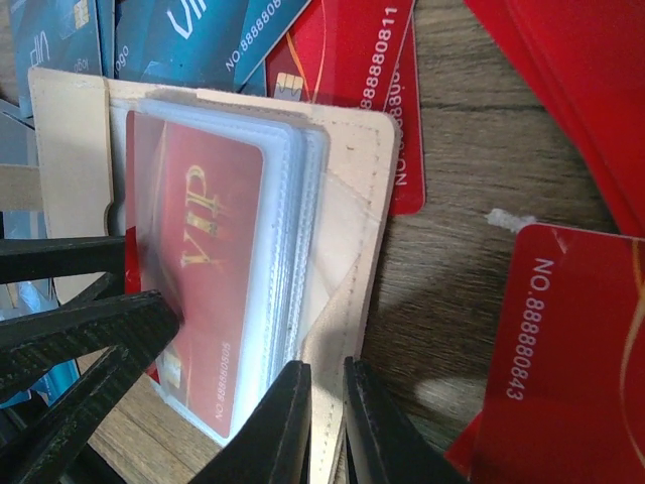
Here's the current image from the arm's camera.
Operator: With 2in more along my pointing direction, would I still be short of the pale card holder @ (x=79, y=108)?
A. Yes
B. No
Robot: A.
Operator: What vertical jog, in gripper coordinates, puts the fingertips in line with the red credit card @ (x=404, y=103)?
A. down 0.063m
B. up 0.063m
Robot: B.
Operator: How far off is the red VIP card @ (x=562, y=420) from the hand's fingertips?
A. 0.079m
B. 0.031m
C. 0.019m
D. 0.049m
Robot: D.
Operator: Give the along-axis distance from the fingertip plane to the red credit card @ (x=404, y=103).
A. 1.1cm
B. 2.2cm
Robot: A.
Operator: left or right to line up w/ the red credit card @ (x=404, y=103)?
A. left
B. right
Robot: B.
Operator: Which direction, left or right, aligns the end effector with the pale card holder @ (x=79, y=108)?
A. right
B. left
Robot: B.
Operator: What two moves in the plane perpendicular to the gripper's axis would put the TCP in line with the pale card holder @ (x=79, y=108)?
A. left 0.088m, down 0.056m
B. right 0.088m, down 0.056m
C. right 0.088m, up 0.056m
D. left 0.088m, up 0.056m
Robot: D.
